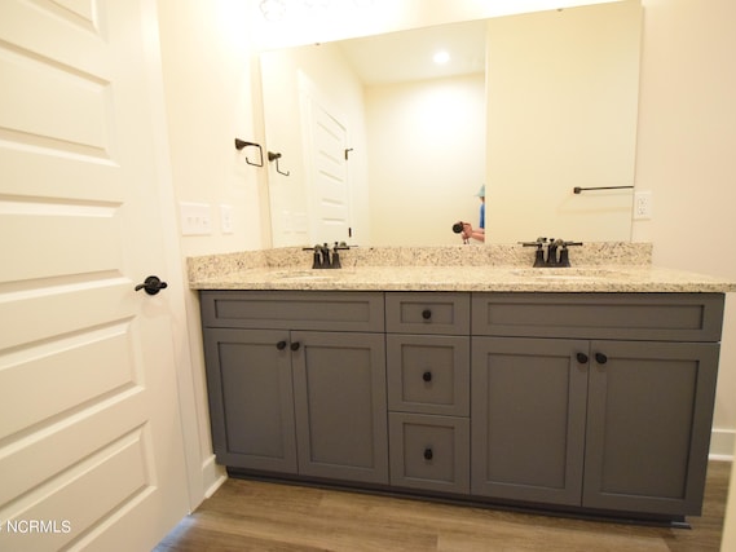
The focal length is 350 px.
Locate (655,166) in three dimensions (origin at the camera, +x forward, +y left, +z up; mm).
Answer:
(1549, -1279, 489)

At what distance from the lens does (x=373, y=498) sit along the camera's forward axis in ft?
4.79

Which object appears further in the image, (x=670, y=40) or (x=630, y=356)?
(x=670, y=40)

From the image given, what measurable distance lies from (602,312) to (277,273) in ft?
4.51

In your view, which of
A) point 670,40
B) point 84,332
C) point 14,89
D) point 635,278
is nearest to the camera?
point 14,89

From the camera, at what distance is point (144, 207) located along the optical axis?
1.17 meters

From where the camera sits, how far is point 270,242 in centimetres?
193

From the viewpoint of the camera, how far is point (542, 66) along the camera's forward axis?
1592 mm

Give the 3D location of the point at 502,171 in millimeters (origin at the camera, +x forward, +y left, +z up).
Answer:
(1693, -654, 509)

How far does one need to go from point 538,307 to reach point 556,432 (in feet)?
1.51

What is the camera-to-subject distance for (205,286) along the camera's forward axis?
4.62 feet

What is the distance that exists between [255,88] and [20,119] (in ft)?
3.88

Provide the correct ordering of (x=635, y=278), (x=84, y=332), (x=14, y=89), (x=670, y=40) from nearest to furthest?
1. (x=14, y=89)
2. (x=84, y=332)
3. (x=635, y=278)
4. (x=670, y=40)

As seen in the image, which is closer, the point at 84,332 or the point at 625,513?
the point at 84,332

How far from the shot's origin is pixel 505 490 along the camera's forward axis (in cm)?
130

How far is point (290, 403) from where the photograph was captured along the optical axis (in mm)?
1440

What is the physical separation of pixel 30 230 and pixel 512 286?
54.4 inches

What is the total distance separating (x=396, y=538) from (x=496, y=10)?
7.39 ft

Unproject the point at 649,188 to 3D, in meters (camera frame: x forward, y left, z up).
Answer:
(1.56, -1.27, 0.39)

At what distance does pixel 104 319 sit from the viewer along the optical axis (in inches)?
41.4

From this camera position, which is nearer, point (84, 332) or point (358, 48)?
point (84, 332)

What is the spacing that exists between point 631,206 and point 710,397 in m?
0.85

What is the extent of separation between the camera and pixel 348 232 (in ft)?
6.29
